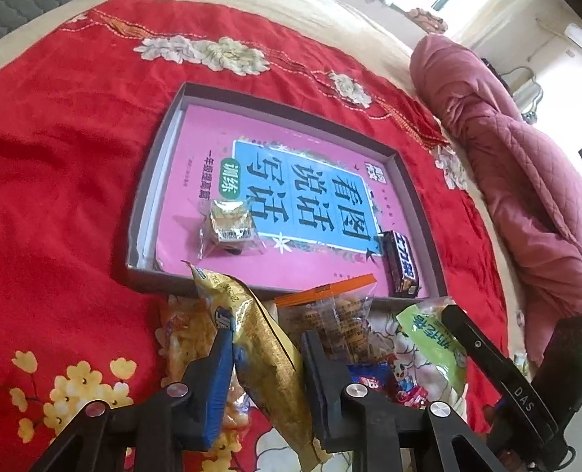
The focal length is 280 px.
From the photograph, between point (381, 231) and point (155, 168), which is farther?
point (381, 231)

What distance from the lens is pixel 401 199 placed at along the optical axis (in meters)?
0.35

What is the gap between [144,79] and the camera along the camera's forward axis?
26.1cm

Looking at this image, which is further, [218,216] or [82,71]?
[82,71]

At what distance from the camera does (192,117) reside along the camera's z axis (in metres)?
0.27

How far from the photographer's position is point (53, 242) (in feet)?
0.46

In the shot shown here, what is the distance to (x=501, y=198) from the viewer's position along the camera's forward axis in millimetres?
562

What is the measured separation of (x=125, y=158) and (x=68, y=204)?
0.06m

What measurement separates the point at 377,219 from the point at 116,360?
0.29 metres

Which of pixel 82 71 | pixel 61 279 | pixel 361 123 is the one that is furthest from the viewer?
pixel 361 123

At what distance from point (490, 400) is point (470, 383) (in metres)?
0.07

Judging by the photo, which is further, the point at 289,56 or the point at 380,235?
the point at 289,56

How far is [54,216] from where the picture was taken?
155 millimetres

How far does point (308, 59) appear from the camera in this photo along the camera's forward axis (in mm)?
453

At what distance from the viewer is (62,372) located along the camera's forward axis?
0.357 ft

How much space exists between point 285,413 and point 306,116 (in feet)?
1.03

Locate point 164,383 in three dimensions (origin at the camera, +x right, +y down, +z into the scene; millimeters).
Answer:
(-78, 91, 142)

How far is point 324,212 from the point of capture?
0.912ft

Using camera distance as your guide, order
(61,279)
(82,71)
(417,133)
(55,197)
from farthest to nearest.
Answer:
(417,133) > (82,71) > (55,197) > (61,279)

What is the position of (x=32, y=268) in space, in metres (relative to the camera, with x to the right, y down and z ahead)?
(-0.172, 0.016, 0.124)

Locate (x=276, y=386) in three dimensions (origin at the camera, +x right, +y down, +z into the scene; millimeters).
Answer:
(-5, 54, 90)

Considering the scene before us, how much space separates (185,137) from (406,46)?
1639 millimetres

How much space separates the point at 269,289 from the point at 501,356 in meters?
0.17
